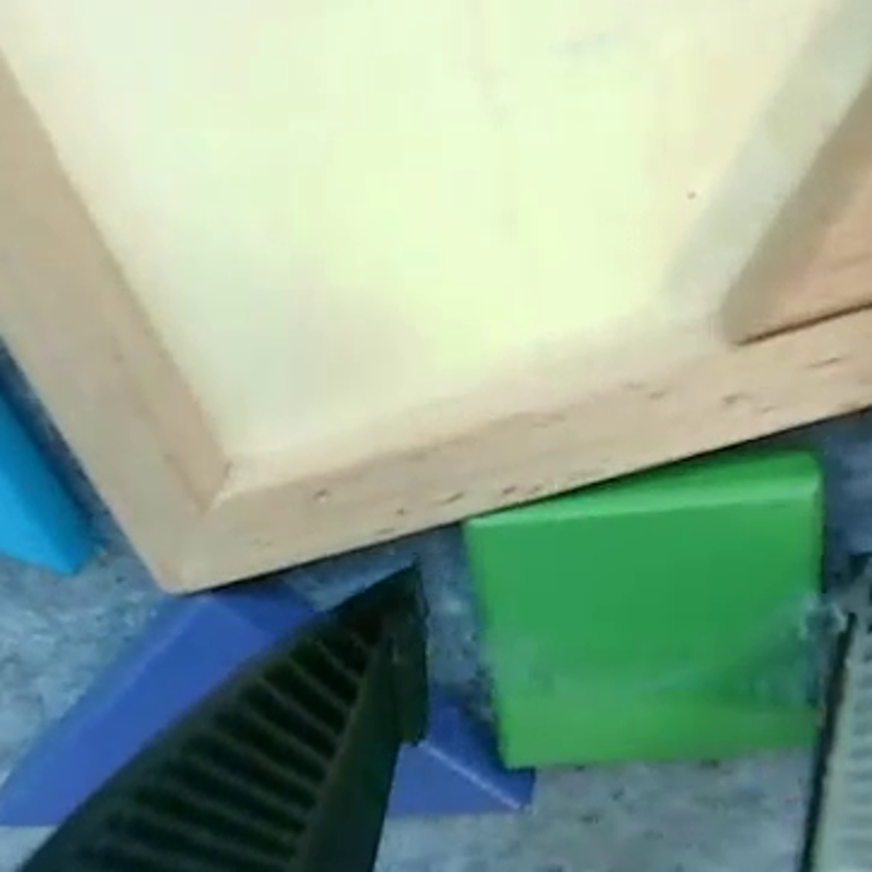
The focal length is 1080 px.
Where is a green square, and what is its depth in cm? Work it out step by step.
Location: (642, 596)
Endpoints: (486, 642), (816, 591)
Size in pixels = sqrt((816 - 486)^2 + (642 - 591)^2) = 334 px
Physical size ≈ 3.3 cm
Distance from the camera = focal length * physical size / size in pixels = 1080 * 3.3 / 334 = 10.7 cm
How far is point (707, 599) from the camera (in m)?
0.11
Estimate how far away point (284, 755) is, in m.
0.10
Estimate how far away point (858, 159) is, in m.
0.09
